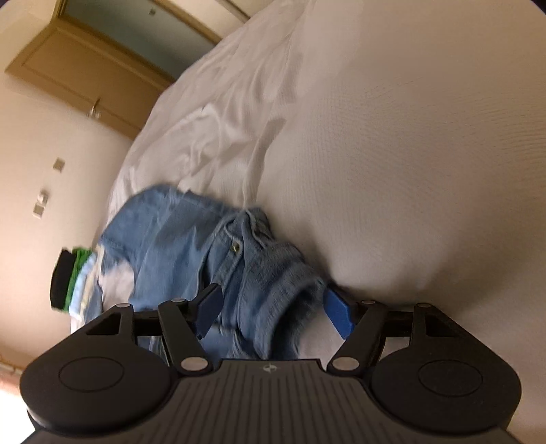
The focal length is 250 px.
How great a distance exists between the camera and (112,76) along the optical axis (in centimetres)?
160.4

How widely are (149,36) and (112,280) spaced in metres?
3.409

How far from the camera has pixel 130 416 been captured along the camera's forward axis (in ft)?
0.126

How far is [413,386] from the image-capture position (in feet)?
0.157

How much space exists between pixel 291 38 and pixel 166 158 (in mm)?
420

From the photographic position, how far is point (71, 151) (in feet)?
4.892

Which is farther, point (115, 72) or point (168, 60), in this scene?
point (168, 60)

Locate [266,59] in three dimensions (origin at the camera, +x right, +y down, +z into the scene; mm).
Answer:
(-13, -327, 401)

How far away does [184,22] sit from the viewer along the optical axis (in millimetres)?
2195

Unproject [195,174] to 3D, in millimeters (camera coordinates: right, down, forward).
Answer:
(-137, -102, 424)

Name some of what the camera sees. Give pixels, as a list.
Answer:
- white bed [409, 153]

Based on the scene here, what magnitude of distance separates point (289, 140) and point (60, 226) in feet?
6.773

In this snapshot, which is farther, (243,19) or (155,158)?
(243,19)

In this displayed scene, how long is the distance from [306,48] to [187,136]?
15.11 inches

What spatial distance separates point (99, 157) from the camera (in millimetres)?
1684

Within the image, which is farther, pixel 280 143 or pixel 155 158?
pixel 155 158

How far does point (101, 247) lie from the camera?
826 millimetres

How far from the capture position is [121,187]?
72.5 cm
